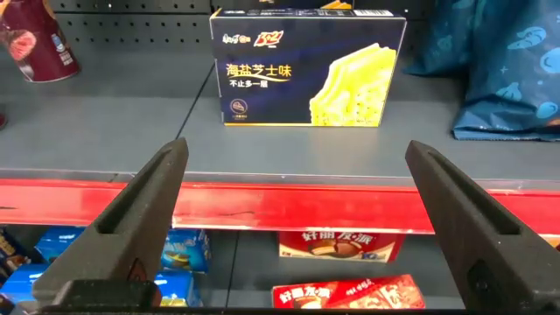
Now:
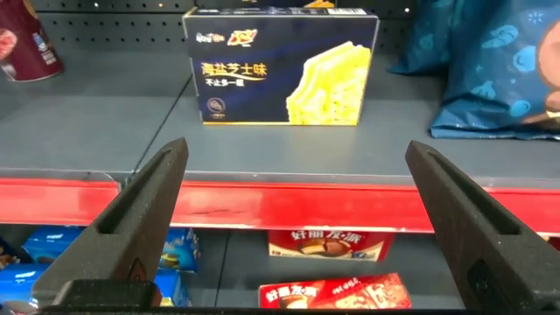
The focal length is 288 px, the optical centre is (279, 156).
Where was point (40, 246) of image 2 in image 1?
[52, 246]
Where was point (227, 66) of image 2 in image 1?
[251, 67]
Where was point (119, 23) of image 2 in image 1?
[137, 24]
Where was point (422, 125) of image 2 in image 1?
[444, 127]
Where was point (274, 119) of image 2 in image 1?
[296, 120]
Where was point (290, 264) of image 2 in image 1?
[300, 265]
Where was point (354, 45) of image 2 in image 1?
[381, 46]
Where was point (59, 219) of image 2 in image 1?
[83, 220]
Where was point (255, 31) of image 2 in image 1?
[282, 32]
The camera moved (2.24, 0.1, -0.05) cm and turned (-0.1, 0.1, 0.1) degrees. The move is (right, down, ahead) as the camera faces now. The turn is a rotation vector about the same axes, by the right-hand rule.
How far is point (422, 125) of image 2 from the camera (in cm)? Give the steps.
Same point in image 1: (444, 127)
Lens distortion: small
With the camera's turn undone = (444, 127) rotated by (0.1, -0.1, -0.1) degrees = (443, 126)
Disparity in x = 443 − 422 = 21 px
Pixels from centre = 443 − 279 = 164 px
Depth = (focal length × move right − pixels from centre × move ahead) / disparity = (288 × 2.24 − 164 × (-0.05)) / 21 = (645.12 − (-8.2)) / 21 = 653.32 / 21 = 31.1 cm
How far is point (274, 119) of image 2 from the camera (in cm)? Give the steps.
Same point in image 1: (296, 120)
Lens distortion: small
With the camera's turn undone = (296, 120) rotated by (0.1, -0.1, -0.1) degrees = (295, 119)
Disparity in x = 295 − 274 = 21 px
Pixels from centre = 295 − 279 = 16 px
Depth = (focal length × move right − pixels from centre × move ahead) / disparity = (288 × 2.24 − 16 × (-0.05)) / 21 = (645.12 − (-0.8)) / 21 = 645.92 / 21 = 30.8 cm
